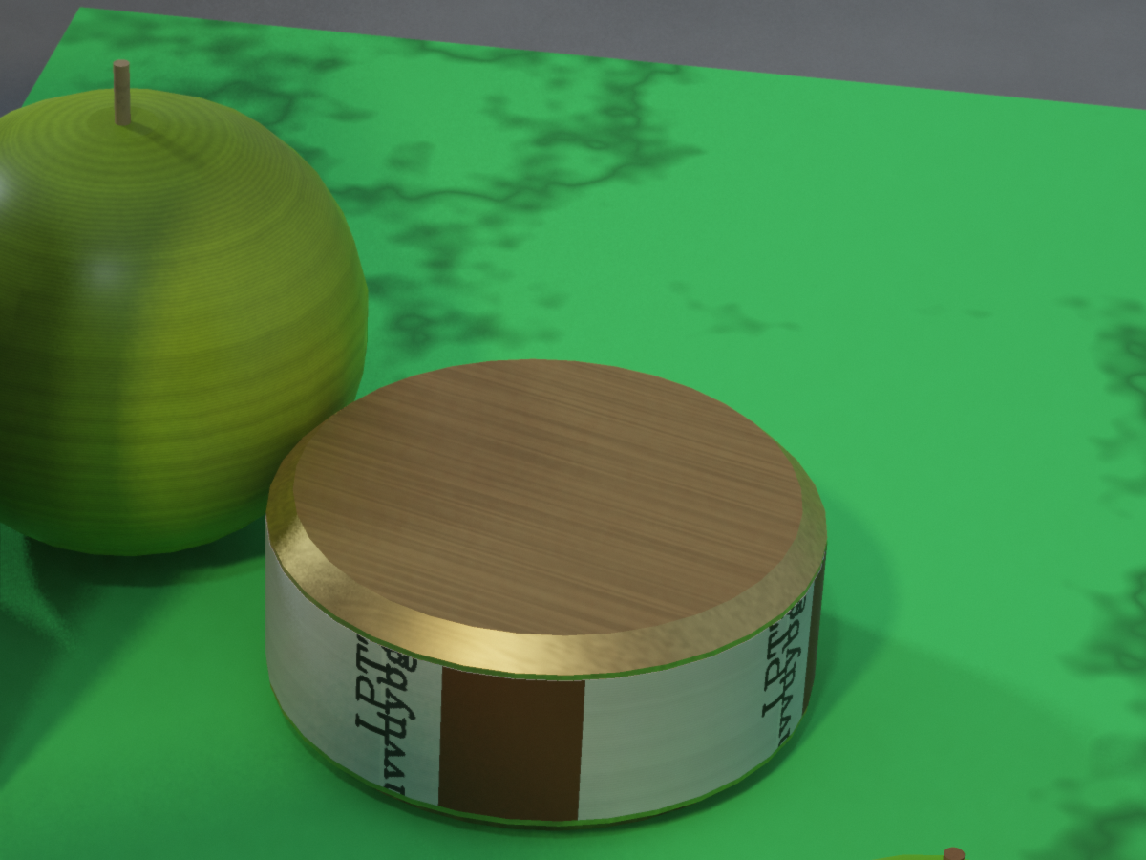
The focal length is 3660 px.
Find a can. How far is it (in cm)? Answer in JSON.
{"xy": [543, 593], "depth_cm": 52.8}
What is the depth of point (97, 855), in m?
0.529
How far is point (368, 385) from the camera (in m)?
0.643
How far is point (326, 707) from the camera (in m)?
0.539
